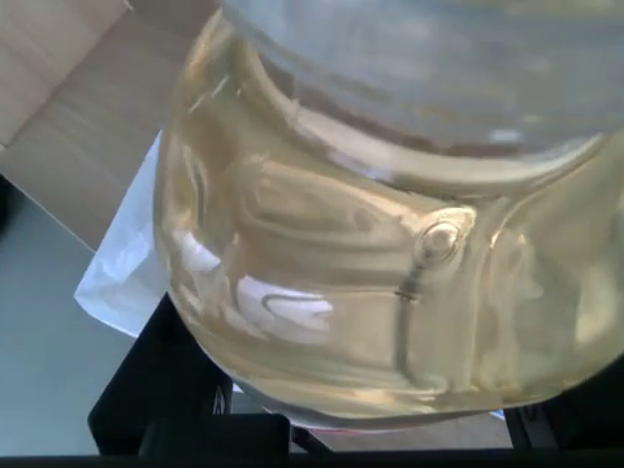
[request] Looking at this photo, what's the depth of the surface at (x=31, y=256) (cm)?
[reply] About 152.7 cm
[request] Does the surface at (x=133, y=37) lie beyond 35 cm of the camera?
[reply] Yes
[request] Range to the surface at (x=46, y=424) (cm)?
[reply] About 119.2 cm
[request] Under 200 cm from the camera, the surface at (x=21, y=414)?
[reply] Yes
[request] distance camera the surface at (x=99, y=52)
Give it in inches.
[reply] About 26.4 in
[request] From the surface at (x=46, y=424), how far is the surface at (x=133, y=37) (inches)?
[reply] About 43.1 in
